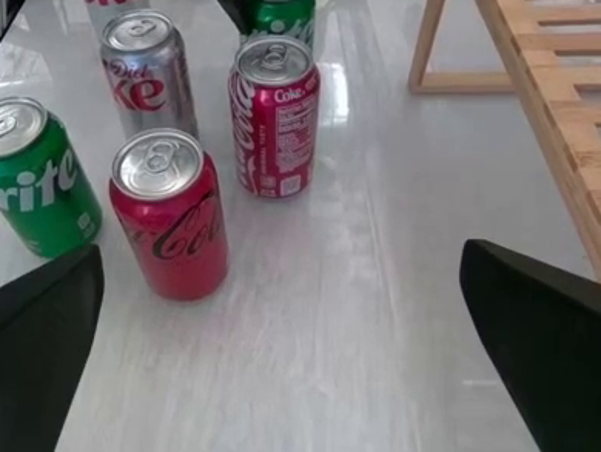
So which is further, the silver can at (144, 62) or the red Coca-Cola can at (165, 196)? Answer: silver can
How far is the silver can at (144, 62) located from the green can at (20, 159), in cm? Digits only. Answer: 11.6
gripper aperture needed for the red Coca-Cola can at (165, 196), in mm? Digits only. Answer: 60
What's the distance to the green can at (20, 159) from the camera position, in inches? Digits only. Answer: 12.2
